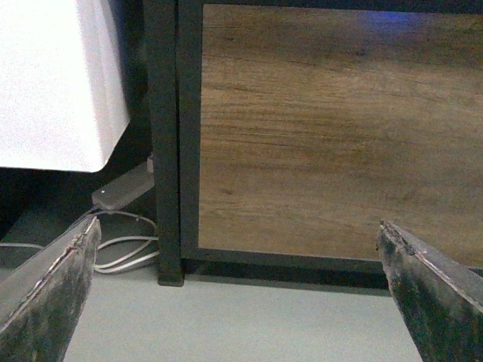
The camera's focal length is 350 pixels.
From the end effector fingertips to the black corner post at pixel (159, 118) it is 15.3 inches.
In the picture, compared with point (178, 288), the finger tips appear higher.
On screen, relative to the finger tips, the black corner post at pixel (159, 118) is higher.
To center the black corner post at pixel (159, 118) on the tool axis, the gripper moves 2.8 inches to the left and 4.9 inches down.
